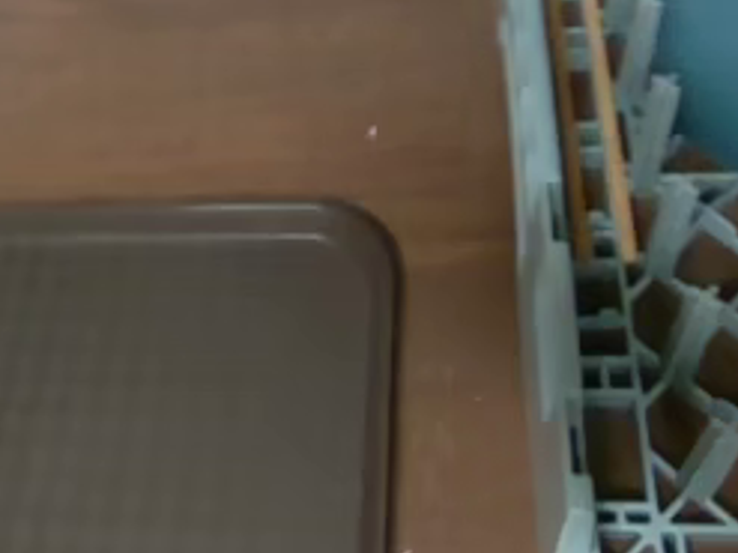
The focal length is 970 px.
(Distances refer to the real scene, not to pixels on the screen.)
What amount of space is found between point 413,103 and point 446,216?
0.263ft

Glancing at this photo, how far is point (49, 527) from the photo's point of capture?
469mm

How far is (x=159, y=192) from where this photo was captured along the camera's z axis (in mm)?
557

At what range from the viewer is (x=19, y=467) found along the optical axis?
484mm

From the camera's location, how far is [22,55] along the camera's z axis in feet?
2.028

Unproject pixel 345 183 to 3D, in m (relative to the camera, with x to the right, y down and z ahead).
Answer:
(-0.015, -0.053, 0.548)

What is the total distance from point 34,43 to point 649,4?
391mm

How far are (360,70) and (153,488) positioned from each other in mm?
273

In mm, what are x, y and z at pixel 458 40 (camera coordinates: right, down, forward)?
(53, -144, 590)

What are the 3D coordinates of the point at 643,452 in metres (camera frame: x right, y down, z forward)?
(0.119, 0.076, 0.451)

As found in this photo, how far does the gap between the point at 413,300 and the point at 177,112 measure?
0.636 feet

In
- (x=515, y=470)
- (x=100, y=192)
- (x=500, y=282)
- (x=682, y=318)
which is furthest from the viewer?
(x=100, y=192)

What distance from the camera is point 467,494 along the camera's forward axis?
46.5cm

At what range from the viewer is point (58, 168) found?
57.3 centimetres

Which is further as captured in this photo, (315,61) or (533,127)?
(315,61)

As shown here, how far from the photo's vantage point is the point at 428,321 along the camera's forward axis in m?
0.506

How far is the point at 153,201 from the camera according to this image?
21.73 inches

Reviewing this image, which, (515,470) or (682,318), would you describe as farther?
(515,470)

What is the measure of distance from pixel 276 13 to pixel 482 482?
0.322m

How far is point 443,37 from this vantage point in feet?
1.943

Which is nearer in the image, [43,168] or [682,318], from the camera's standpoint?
[682,318]

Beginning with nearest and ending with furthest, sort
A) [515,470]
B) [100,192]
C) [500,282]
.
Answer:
[515,470] → [500,282] → [100,192]

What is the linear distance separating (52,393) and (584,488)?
0.916 feet
